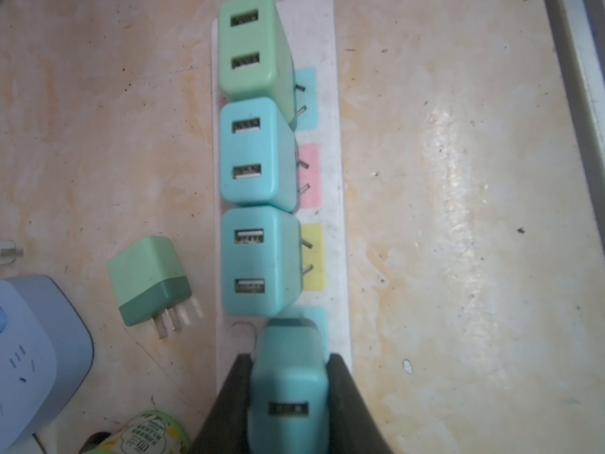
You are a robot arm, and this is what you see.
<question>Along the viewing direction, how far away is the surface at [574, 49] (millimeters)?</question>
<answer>150 millimeters</answer>
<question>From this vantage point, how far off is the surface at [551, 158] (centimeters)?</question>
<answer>14.9 centimeters</answer>
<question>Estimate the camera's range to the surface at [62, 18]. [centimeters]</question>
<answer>21.9 centimeters</answer>
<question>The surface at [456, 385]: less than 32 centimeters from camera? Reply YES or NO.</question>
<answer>YES</answer>
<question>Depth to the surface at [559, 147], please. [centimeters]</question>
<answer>14.9 centimeters</answer>
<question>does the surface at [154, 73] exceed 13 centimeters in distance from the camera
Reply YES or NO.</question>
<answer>YES</answer>
